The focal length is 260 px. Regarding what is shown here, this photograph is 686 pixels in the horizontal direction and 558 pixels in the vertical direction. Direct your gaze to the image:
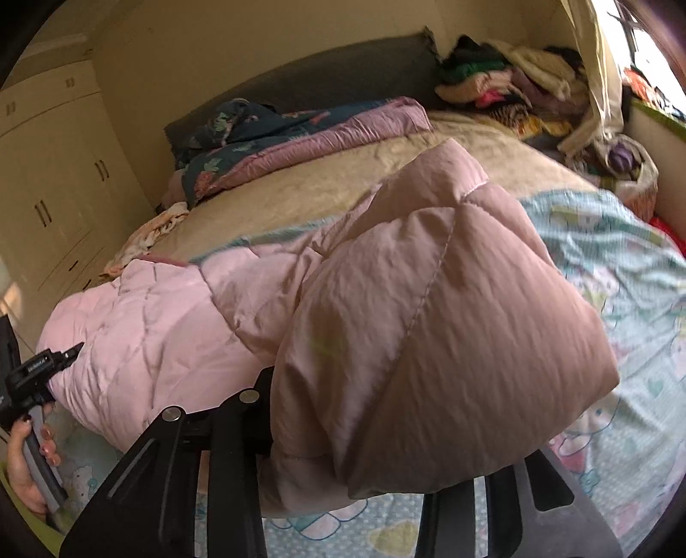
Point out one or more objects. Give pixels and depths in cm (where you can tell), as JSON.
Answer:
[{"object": "light blue cartoon blanket", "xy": [609, 266]}, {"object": "garment", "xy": [446, 309], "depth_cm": 5.6}, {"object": "cream wardrobe", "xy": [52, 172]}]

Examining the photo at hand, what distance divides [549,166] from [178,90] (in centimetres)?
253.8

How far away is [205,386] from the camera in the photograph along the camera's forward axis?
0.380 ft

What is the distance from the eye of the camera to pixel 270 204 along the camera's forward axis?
705 mm

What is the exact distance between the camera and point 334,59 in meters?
1.296

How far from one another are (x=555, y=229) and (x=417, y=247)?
35.4cm

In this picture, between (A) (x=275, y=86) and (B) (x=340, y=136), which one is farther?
(A) (x=275, y=86)

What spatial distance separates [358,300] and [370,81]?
6.014 feet

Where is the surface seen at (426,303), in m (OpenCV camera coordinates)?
(0.020, 0.005, 0.060)

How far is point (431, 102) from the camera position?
4.512ft

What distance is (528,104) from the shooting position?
88.3cm

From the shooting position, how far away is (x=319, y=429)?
64 millimetres

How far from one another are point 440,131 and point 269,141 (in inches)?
28.95

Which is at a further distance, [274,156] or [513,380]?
[274,156]

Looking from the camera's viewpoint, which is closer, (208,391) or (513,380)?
(513,380)

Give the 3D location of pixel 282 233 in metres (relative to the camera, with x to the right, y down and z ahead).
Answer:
(-0.105, -0.087, 0.462)

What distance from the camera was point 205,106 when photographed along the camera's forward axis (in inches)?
59.27

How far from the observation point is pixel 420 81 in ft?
4.268
